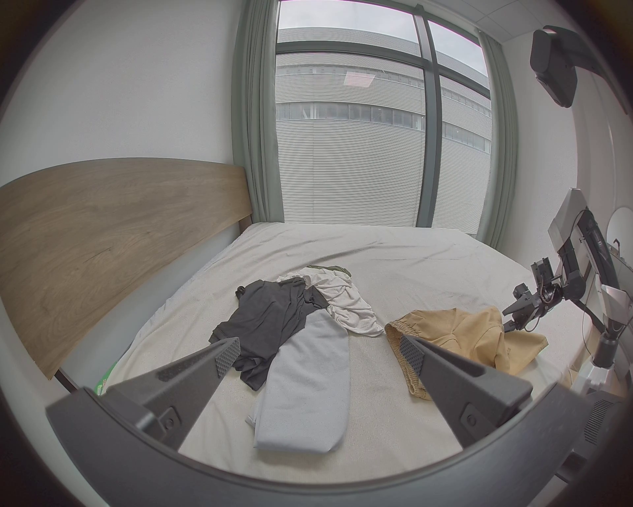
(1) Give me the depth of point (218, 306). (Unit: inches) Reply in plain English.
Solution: It's 18.3 inches away.
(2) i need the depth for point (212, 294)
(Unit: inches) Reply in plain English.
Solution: Roughly 20.2 inches from the viewpoint.
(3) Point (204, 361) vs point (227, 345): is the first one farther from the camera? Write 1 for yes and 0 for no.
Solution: 0
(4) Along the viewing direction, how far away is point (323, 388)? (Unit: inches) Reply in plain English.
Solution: The depth is 10.5 inches.
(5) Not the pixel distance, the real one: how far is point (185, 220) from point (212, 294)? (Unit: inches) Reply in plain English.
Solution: About 14.2 inches apart.
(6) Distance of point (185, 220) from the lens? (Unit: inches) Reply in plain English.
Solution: It's 24.1 inches away.
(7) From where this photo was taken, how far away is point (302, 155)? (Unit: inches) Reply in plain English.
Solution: Roughly 52.3 inches from the viewpoint.
